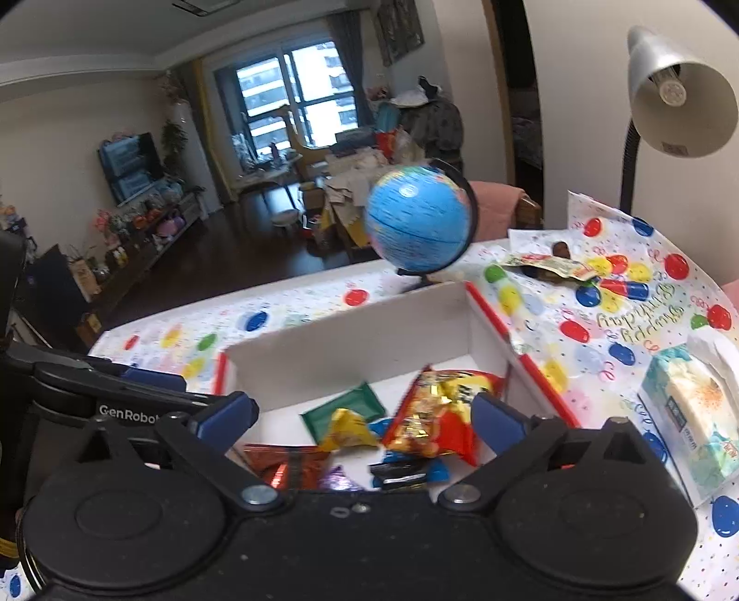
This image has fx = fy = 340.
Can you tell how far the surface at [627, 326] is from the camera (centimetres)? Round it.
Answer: Looking through the camera, the surface at [627, 326] is about 37cm away.
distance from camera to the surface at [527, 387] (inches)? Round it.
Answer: In this image, the depth of the surface at [527, 387] is roughly 10in.
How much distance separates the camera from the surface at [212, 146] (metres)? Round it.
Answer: The z-distance from the camera to the surface at [212, 146] is 4.04m.
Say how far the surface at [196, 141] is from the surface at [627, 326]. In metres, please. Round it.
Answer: The Euclidean distance from the surface at [196, 141] to the surface at [627, 326] measures 5.00m.
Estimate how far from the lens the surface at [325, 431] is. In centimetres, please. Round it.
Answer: Looking through the camera, the surface at [325, 431] is about 35cm away.
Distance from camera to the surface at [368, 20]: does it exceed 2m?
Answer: yes
